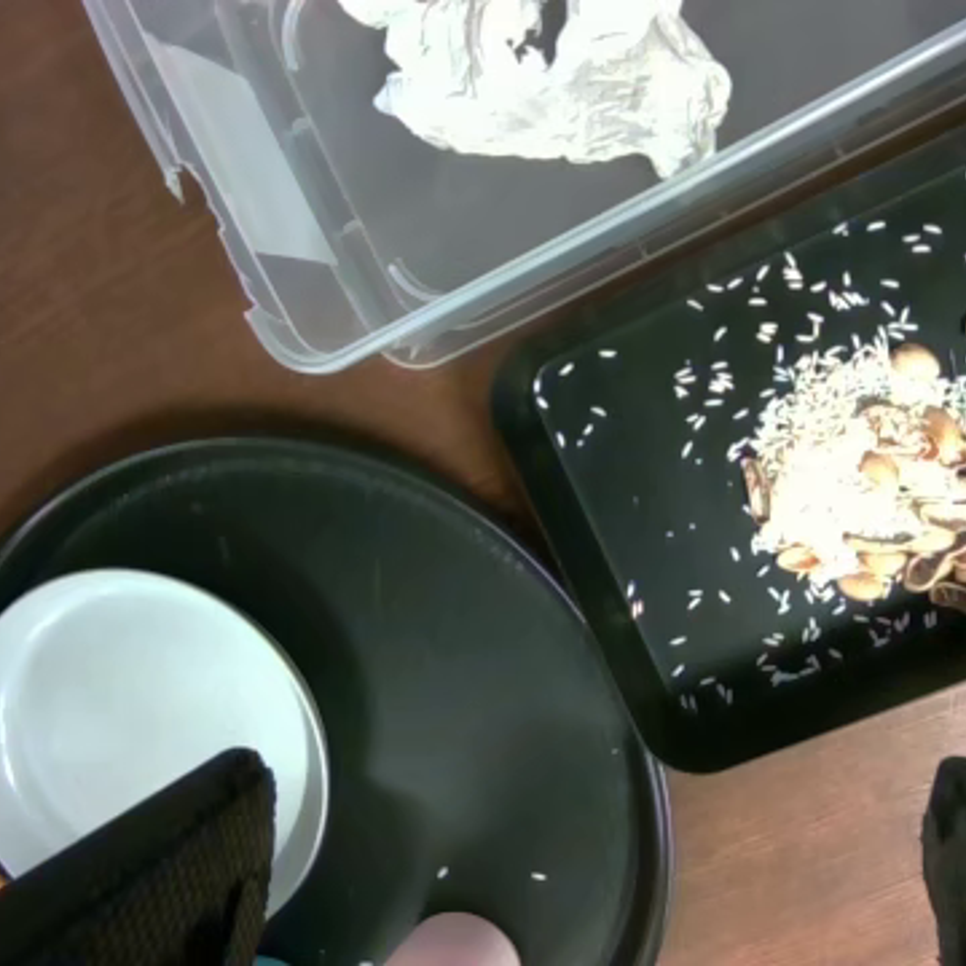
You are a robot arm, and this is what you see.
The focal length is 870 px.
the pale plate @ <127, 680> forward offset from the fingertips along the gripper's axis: 10.4 inches.
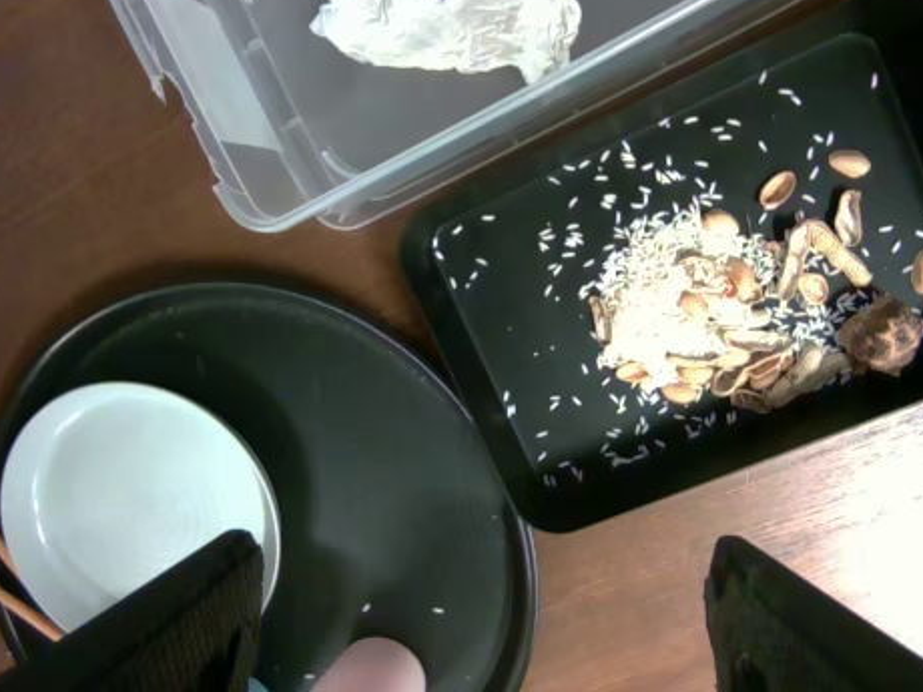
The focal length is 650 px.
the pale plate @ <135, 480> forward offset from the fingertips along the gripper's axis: 10.4 inches.
